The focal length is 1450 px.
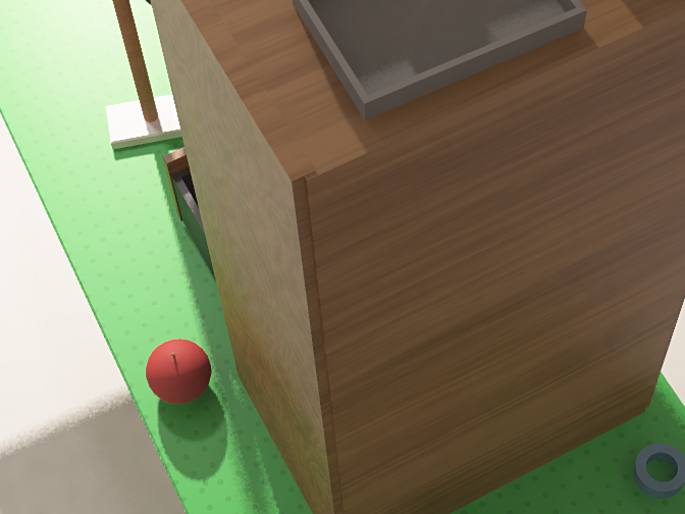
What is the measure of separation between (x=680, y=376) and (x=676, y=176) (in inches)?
50.36

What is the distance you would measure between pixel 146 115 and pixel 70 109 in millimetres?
106

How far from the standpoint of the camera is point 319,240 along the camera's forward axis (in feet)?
3.00

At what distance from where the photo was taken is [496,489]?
147.4 centimetres

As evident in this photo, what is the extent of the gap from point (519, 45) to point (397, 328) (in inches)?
10.50

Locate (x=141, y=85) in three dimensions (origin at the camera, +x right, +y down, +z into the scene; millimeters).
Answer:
(-228, -195, 1649)

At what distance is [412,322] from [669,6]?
0.997ft

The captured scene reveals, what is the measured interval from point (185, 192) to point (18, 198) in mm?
1078

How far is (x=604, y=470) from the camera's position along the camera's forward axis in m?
1.48

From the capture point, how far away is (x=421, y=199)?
36.81 inches

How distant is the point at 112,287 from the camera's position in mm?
1615

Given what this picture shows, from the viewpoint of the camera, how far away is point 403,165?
2.925ft

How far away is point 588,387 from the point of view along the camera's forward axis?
1.37 m

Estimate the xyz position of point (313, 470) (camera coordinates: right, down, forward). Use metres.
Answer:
(-0.026, 0.194, 1.320)

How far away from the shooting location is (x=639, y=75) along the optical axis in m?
0.95

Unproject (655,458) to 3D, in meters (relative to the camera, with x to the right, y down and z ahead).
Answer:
(0.320, 0.205, 1.480)

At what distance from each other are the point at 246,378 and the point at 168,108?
1.277 ft

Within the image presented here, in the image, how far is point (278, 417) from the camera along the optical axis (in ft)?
4.55
